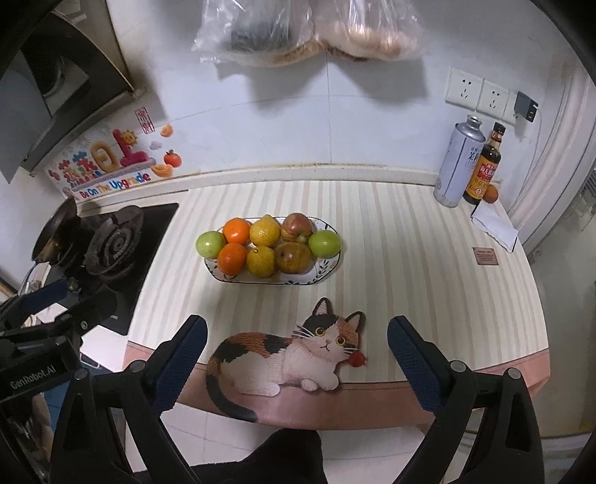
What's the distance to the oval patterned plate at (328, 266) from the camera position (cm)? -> ~42.9cm
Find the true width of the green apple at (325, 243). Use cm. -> ~5.9cm
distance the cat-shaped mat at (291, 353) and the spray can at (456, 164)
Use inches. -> ~21.1in
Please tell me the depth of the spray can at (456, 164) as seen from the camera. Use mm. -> ~407mm
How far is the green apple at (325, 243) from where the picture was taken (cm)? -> ~41.2cm
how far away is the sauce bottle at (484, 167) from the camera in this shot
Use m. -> ~0.404m
